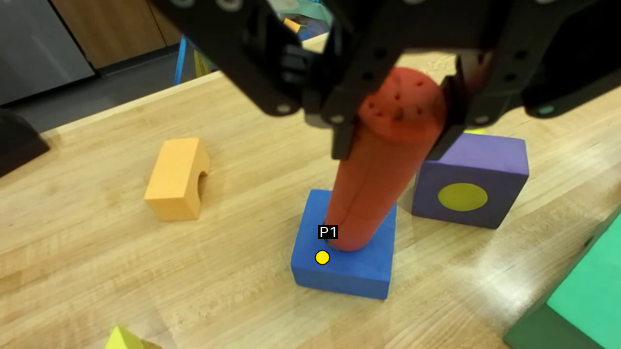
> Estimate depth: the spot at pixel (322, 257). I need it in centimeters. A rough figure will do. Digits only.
16
